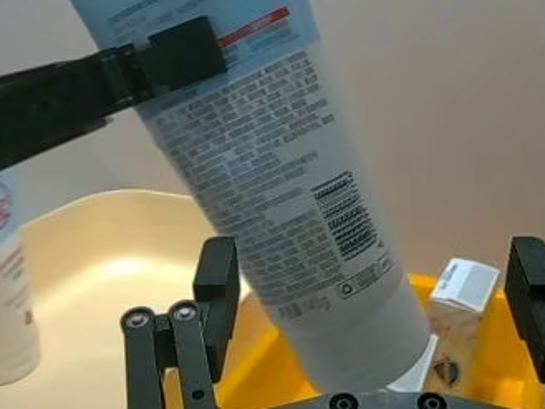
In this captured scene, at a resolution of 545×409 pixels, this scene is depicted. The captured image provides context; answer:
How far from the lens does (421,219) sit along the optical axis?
1.858 feet

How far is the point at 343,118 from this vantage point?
205mm

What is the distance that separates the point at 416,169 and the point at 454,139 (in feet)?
0.143

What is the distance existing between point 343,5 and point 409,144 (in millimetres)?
130

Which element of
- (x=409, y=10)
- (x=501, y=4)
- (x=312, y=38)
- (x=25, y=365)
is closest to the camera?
(x=312, y=38)

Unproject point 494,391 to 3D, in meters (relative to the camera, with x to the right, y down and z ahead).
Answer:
(0.163, 0.137, 0.481)

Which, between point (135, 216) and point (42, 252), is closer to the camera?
point (42, 252)

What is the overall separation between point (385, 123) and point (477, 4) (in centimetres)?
12.7

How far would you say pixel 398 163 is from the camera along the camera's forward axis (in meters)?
0.557

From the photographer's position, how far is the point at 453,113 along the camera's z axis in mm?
519

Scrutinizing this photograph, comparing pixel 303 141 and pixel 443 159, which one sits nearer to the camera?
pixel 303 141

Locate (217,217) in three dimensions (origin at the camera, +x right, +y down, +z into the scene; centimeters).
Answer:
(-1.7, 0.4, 21.4)

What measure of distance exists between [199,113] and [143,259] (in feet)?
1.696

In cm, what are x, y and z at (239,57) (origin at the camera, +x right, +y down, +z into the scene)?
(-1.0, -4.5, 19.5)

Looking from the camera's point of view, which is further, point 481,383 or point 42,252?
point 42,252

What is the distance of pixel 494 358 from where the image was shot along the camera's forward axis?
487 mm

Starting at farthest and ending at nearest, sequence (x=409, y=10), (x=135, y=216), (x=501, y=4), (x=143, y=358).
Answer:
(x=135, y=216)
(x=409, y=10)
(x=501, y=4)
(x=143, y=358)

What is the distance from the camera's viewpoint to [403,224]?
0.577m

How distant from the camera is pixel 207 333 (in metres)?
0.152

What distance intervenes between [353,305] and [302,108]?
0.224 ft

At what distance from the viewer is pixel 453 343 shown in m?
0.419

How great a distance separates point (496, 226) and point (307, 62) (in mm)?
389

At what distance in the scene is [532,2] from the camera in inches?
18.14
